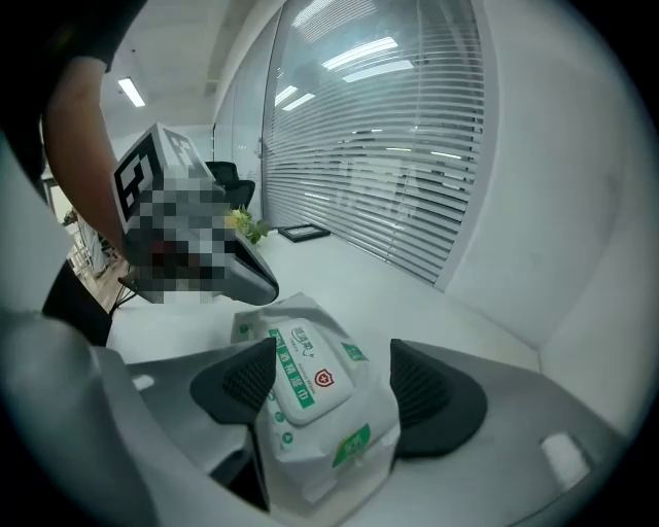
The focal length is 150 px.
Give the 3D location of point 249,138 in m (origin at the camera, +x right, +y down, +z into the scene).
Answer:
(-0.644, -1.001, 0.971)

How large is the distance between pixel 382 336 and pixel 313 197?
0.605 metres

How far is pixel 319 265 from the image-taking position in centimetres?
38.8

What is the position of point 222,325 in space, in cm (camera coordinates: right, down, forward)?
(-16.0, 9.4, 19.8)

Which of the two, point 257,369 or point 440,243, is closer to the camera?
point 257,369

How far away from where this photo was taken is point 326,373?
5.15 inches

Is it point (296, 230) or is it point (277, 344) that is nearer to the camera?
point (277, 344)

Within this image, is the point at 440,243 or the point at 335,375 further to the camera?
the point at 440,243

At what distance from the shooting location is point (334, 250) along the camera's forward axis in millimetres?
472

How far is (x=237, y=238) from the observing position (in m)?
0.164

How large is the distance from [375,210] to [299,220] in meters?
0.450

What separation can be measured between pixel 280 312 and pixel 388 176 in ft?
1.402

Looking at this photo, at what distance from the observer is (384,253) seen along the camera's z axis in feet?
1.563

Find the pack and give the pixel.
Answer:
(330,432)

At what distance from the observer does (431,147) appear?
27.8cm

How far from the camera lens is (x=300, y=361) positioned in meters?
0.135

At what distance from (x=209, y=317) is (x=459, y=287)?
1.669 feet

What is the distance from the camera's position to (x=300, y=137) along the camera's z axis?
0.596 m
